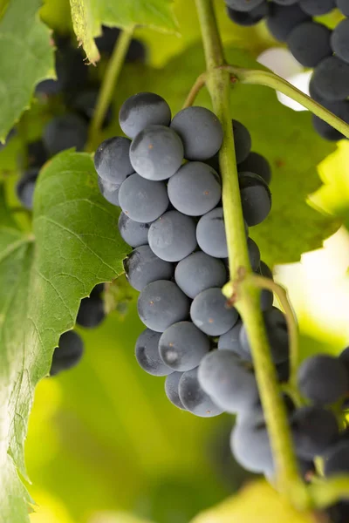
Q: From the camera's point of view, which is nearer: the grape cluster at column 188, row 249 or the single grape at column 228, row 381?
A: The single grape.
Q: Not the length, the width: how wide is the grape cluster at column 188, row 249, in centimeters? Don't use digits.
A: Four centimetres.
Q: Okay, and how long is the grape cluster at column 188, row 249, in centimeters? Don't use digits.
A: Nine centimetres.
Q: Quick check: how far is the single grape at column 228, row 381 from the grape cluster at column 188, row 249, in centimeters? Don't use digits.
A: Five centimetres.
